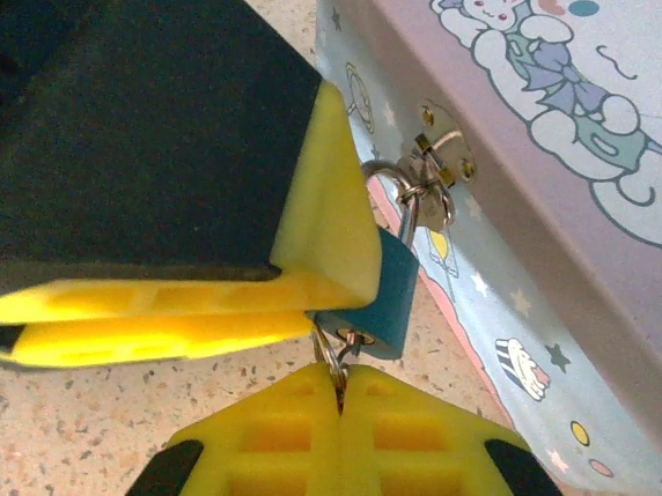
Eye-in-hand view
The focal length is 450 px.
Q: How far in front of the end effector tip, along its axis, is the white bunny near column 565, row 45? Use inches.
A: 1.5 inches
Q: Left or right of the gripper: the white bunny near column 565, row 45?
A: right
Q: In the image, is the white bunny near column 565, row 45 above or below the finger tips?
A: above
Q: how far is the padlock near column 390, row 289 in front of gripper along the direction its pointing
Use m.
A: 0.008 metres
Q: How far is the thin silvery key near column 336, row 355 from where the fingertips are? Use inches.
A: 0.3 inches
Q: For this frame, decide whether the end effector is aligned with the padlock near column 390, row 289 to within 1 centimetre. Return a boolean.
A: false
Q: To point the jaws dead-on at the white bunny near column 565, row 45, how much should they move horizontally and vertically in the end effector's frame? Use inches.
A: 1.9 inches right; 2.5 inches up
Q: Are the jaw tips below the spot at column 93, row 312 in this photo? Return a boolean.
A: true
